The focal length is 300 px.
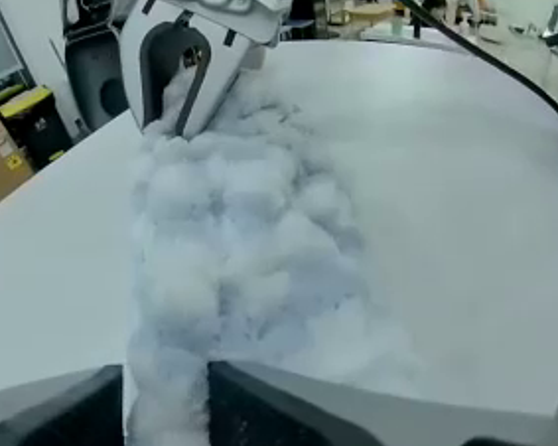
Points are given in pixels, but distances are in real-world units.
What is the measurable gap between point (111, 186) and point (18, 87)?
2.810m

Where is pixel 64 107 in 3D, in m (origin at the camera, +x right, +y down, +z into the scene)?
(-1.776, -1.043, 1.999)

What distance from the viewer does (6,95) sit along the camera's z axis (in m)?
1.726

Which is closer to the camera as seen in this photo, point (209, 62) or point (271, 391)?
point (271, 391)

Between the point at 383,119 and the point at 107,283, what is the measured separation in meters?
0.327

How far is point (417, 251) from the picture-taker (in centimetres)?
20.3

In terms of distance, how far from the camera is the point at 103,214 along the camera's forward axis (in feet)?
0.814

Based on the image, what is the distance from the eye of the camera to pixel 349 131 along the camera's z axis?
323 mm

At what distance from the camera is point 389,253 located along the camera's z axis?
203 millimetres

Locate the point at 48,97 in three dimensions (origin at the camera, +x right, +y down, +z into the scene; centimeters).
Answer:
(-161.7, -96.6, 162.8)

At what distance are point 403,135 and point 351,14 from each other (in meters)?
6.018

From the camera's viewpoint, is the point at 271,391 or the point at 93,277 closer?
the point at 271,391

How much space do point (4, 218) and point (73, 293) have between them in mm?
196

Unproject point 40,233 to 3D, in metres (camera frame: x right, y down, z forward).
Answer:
(-0.233, 0.012, 0.230)

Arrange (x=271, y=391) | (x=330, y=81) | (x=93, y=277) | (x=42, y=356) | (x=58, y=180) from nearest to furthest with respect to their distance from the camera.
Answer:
(x=271, y=391) → (x=42, y=356) → (x=93, y=277) → (x=58, y=180) → (x=330, y=81)

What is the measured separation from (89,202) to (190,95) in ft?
0.533

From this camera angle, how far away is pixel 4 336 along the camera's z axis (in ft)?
0.486

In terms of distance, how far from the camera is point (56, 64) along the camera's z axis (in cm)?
173.8

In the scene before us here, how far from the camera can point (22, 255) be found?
0.684 ft

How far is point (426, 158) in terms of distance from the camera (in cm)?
28.6

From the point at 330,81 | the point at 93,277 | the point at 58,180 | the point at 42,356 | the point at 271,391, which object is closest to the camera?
the point at 271,391

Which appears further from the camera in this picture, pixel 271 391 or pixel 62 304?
pixel 62 304

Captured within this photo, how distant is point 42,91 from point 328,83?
89.88 inches
